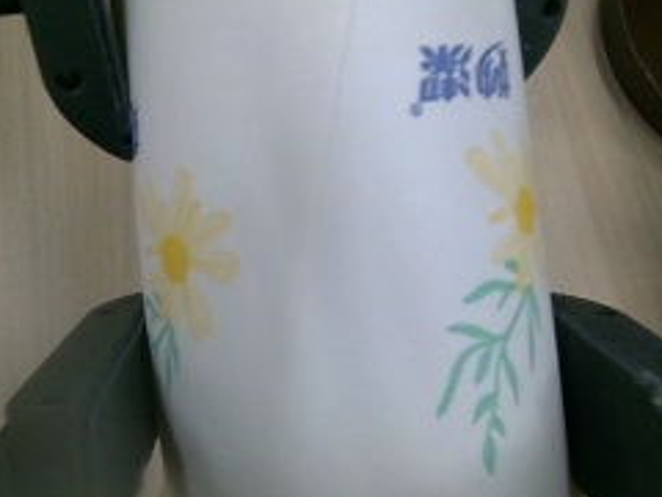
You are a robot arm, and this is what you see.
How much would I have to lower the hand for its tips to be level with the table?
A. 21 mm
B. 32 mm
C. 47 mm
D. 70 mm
C
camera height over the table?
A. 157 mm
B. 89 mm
A
